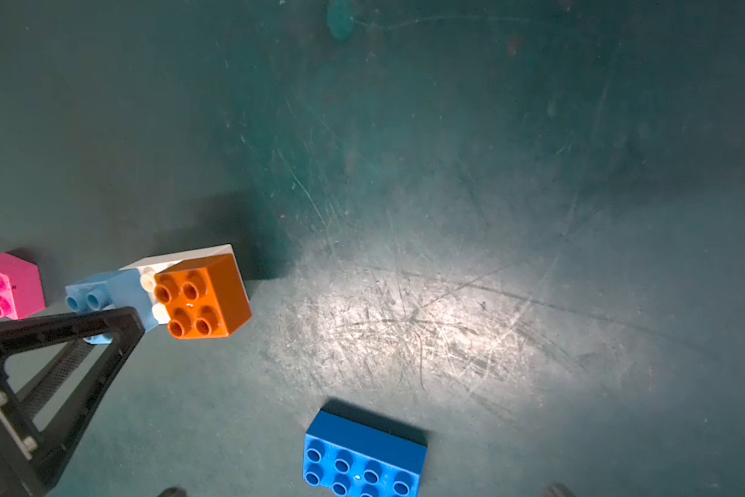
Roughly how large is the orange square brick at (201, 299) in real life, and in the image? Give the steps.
Actual size ≈ 3.6 cm
Opposite edges: (168, 311), (243, 286)
Size in the image = √((243 - 168)² + (311 - 286)²) = 79 px
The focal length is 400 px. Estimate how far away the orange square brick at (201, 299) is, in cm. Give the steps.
Distance = focal length × actual size / size in the image = 400 × 3.6 / 79 = 18.2 cm
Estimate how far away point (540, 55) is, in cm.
14.0
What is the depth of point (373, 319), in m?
0.200
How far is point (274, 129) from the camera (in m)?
0.183
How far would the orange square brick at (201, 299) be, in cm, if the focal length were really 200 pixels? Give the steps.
Distance = focal length × actual size / size in the image = 200 × 3.6 / 79 = 9.1 cm
